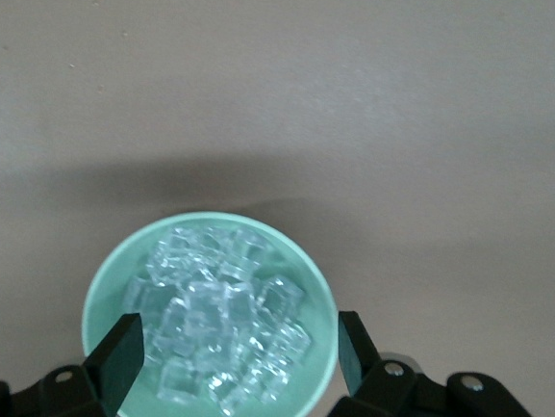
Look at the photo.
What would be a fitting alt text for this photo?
A robotic gripper's black fingers sit on either side of a pale green container filled with clear cubes.

Left or right of the claw is the cup located at (207, 316)?
Left

Can you tell how far the cup located at (207, 316) is from the camera (metres)?
0.225 meters

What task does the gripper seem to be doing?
Grasping or moving a filled container

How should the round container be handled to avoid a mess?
Keep it upright and move it gently so that nothing inside spills out.

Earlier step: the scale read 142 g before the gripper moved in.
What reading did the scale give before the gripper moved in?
The scale read 142 g.

